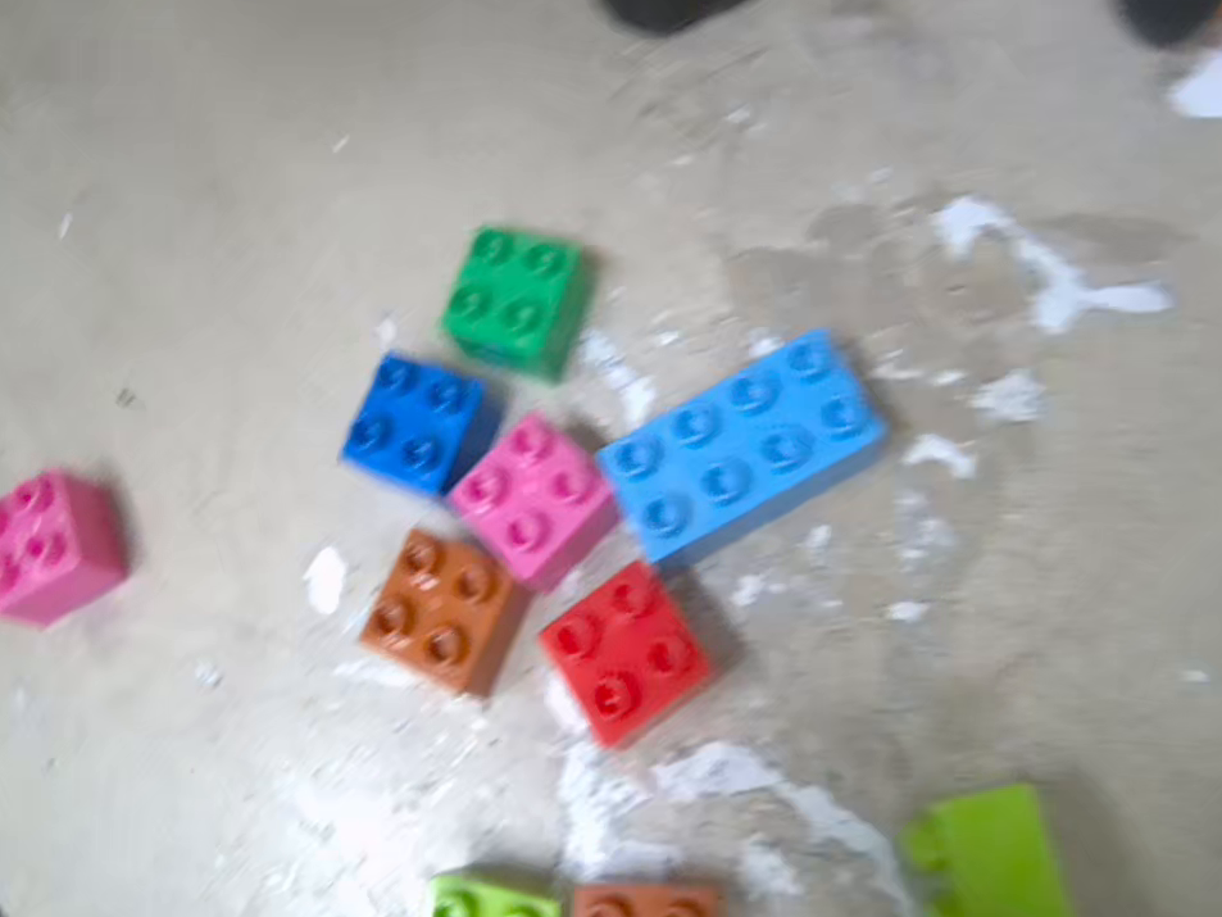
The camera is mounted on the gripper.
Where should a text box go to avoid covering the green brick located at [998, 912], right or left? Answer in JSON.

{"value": "left"}

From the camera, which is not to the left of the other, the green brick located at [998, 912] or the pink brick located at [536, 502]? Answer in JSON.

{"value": "the green brick"}

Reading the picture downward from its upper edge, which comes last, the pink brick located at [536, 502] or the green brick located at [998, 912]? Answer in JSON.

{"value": "the green brick"}

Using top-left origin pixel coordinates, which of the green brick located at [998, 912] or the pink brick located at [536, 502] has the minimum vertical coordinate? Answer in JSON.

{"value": "the pink brick"}

